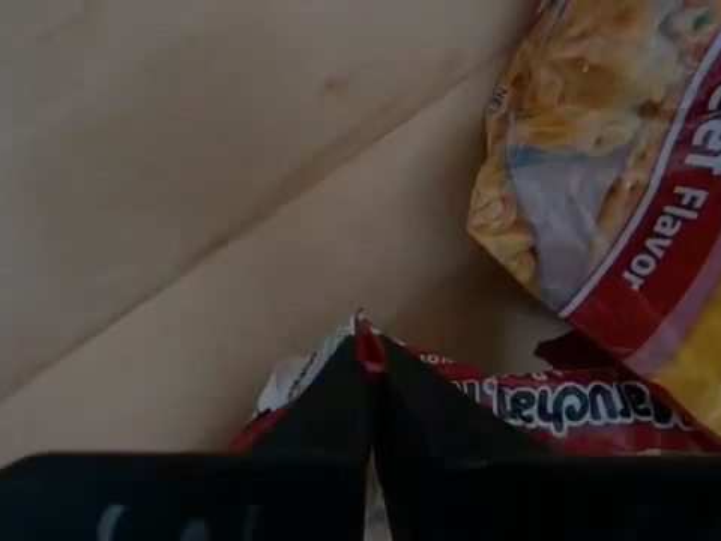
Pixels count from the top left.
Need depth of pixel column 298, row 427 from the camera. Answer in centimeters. Around 6.4 cm.
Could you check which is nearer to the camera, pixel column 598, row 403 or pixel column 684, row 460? Pixel column 684, row 460.
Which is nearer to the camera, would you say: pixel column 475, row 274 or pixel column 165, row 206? Pixel column 165, row 206.
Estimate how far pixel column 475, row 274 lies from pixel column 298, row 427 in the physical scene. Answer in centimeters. Around 10.4 cm.
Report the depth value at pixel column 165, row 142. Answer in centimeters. Around 11.2 cm.
